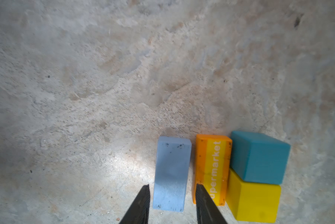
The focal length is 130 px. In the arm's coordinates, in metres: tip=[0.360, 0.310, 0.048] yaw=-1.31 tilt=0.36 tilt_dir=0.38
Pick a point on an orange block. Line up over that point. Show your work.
Orange block: pixel (212, 169)
Spot straight below the gripper: (171, 184)
Offset right in the image: about 0.035 m
Offset up in the image: about 0.010 m
Image right, in the arm's axes = (cos(yaw), sin(yaw)) = (cos(-1.31), sin(-1.31)) = (0.258, -0.966)
Image up, in the arm's axes = (-sin(yaw), cos(yaw)) = (0.966, 0.258)
Move = offset right * image right + offset up * image up = 0.035 * (0.258, -0.966) + 0.010 * (0.966, 0.258) = (0.019, -0.031) m
New position = tip + move = (0.360, 0.310) + (0.019, -0.031) = (0.379, 0.279) m
Length of the move = sqrt(0.019^2 + (-0.031)^2) = 0.036 m
Lined up before the move (within 0.02 m)? 0.036 >= 0.02, so no
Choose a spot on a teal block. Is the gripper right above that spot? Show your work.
Teal block: pixel (258, 157)
Spot straight below the gripper: (171, 184)
Offset right in the image: about 0.063 m
Offset up in the image: about 0.027 m
Image right, in the arm's axes = (cos(yaw), sin(yaw)) = (cos(-1.31), sin(-1.31)) = (0.258, -0.966)
Image up, in the arm's axes = (-sin(yaw), cos(yaw)) = (0.966, 0.258)
Move = offset right * image right + offset up * image up = 0.063 * (0.258, -0.966) + 0.027 * (0.966, 0.258) = (0.042, -0.054) m
New position = tip + move = (0.360, 0.310) + (0.042, -0.054) = (0.402, 0.256) m
Length of the move = sqrt(0.042^2 + (-0.054)^2) = 0.068 m
Lined up (within 0.02 m)? 0.068 >= 0.02, so no
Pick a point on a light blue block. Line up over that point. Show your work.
Light blue block: pixel (171, 174)
Spot straight below the gripper: (171, 184)
Offset right in the image: about 0.000 m
Offset up in the image: about 0.007 m
Image right, in the arm's axes = (cos(yaw), sin(yaw)) = (cos(-1.31), sin(-1.31)) = (0.258, -0.966)
Image up, in the arm's axes = (-sin(yaw), cos(yaw)) = (0.966, 0.258)
Move = offset right * image right + offset up * image up = 0.000 * (0.258, -0.966) + 0.007 * (0.966, 0.258) = (0.007, 0.002) m
New position = tip + move = (0.360, 0.310) + (0.007, 0.002) = (0.367, 0.312) m
Length of the move = sqrt(0.007^2 + 0.002^2) = 0.007 m
Lined up before the move (within 0.02 m)? 0.007 < 0.02, so yes
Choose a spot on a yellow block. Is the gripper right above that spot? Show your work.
Yellow block: pixel (253, 200)
Spot straight below the gripper: (171, 184)
Offset right in the image: about 0.063 m
Offset up in the image: about -0.005 m
Image right, in the arm's axes = (cos(yaw), sin(yaw)) = (cos(-1.31), sin(-1.31)) = (0.258, -0.966)
Image up, in the arm's axes = (-sin(yaw), cos(yaw)) = (0.966, 0.258)
Move = offset right * image right + offset up * image up = 0.063 * (0.258, -0.966) + (-0.005) * (0.966, 0.258) = (0.011, -0.062) m
New position = tip + move = (0.360, 0.310) + (0.011, -0.062) = (0.371, 0.248) m
Length of the move = sqrt(0.011^2 + (-0.062)^2) = 0.063 m
Lined up (within 0.02 m)? 0.063 >= 0.02, so no
